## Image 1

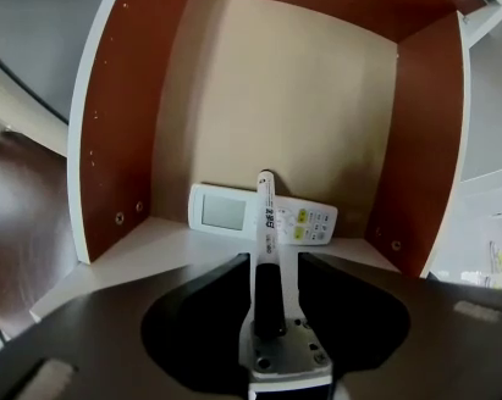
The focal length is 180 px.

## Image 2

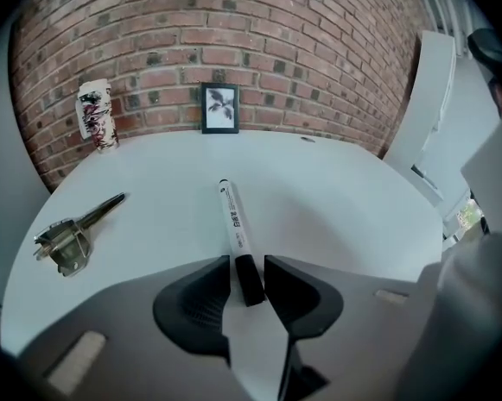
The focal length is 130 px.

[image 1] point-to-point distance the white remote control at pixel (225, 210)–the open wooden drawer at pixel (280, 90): 14.0 cm.
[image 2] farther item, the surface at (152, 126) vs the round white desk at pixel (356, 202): The surface at (152, 126).
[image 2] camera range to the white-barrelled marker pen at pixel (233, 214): 14.4 cm.
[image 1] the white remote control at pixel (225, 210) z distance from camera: 19.6 cm.
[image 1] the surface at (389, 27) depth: 12.5 cm.
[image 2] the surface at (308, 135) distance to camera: 52.7 cm.
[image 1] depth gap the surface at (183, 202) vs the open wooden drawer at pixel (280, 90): 3.7 cm.
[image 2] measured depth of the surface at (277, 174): 23.0 cm.
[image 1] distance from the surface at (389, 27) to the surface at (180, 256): 34.2 cm.
